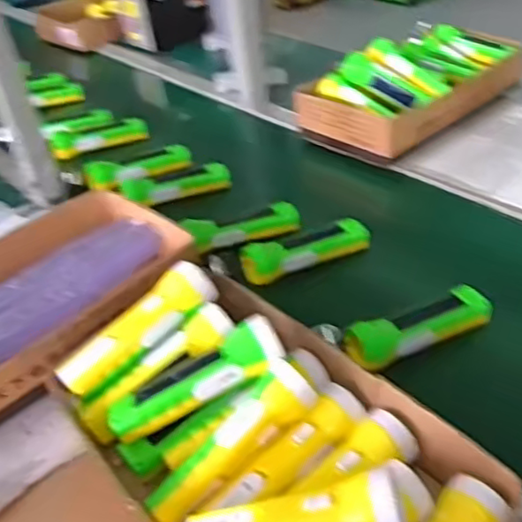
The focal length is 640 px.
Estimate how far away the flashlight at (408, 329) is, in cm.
70.3
